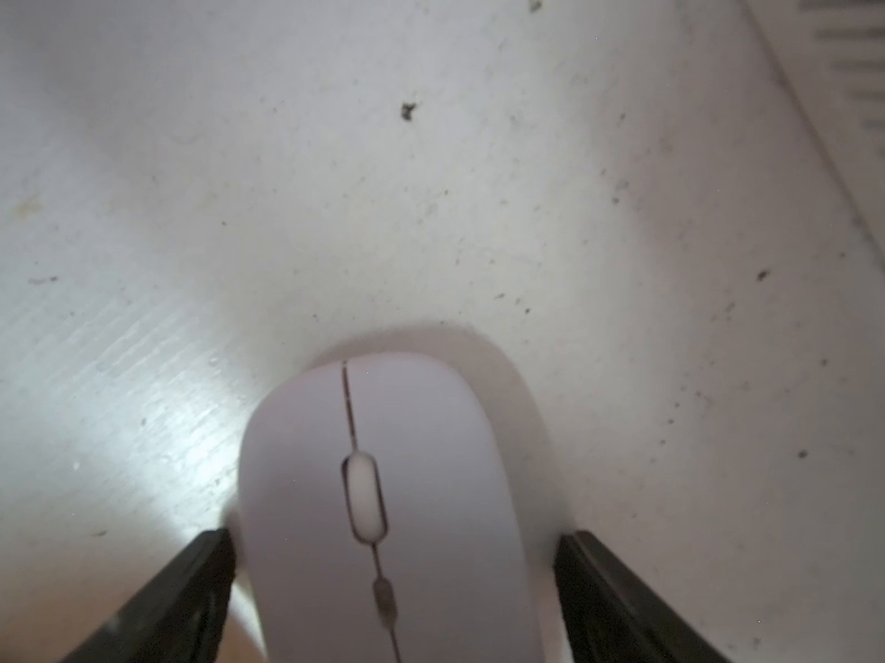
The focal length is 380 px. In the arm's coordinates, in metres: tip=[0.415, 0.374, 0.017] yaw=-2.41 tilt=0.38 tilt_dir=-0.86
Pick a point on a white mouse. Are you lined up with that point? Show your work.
White mouse: pixel (384, 556)
Spot straight below the gripper: (406, 554)
Gap right in the image: about -0.005 m
Gap up in the image: about 0.011 m
Image right, in the arm's axes = (cos(yaw), sin(yaw)) = (cos(-2.41), sin(-2.41)) = (-0.744, -0.668)
Image up, in the arm's axes = (-sin(yaw), cos(yaw)) = (0.668, -0.744)
Move = gap right * image right + gap up * image up = -0.005 * (-0.744, -0.668) + 0.011 * (0.668, -0.744) = (0.011, -0.005) m
New position = tip + move = (0.415, 0.374) + (0.011, -0.005) = (0.426, 0.369) m
Distance to move = sqrt(0.011^2 + (-0.005)^2) = 0.012 m
Lined up (within 0.02 m)? 0.012 < 0.02, so yes
